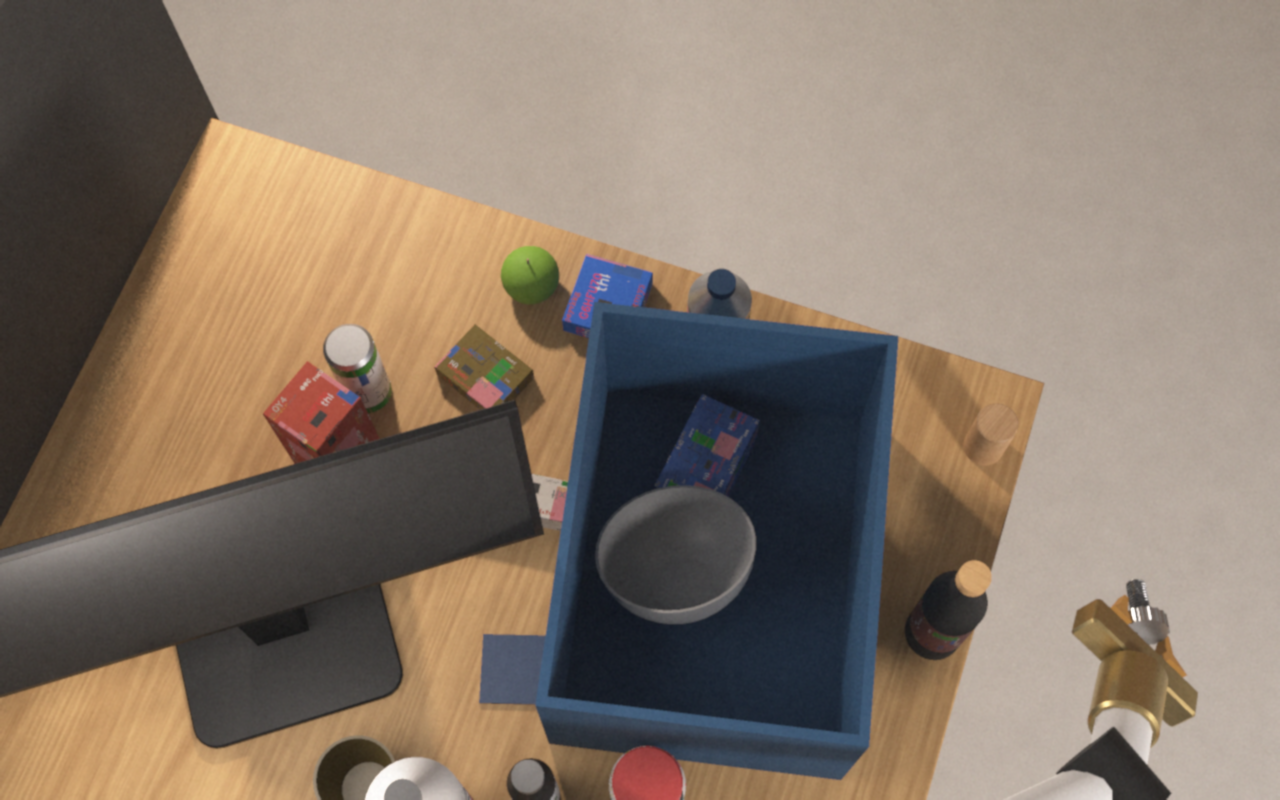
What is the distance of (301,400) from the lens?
1.56 m

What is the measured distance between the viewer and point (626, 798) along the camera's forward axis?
4.963 ft

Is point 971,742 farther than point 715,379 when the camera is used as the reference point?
Yes

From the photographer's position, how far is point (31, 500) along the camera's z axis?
68.63 inches

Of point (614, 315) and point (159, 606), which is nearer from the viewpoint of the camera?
point (159, 606)

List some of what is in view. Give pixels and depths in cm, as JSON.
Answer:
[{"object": "bolt", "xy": [1144, 615], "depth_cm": 157.8}, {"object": "box", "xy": [604, 288], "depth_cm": 179.8}]

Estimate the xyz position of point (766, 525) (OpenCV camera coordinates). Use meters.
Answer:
(0.136, 0.135, 1.728)

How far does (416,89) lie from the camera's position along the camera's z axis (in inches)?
111.26

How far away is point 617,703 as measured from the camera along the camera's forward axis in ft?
5.45

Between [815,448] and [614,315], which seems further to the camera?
[815,448]

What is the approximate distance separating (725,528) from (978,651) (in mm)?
963

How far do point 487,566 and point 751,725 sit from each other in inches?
15.72

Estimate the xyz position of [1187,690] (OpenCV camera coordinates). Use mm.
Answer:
(528, 280, 1551)

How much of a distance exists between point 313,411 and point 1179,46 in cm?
192.4

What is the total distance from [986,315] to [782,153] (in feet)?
1.47

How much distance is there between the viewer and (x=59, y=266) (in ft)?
5.50

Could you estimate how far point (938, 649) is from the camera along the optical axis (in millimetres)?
1630

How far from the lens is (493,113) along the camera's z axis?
2808mm
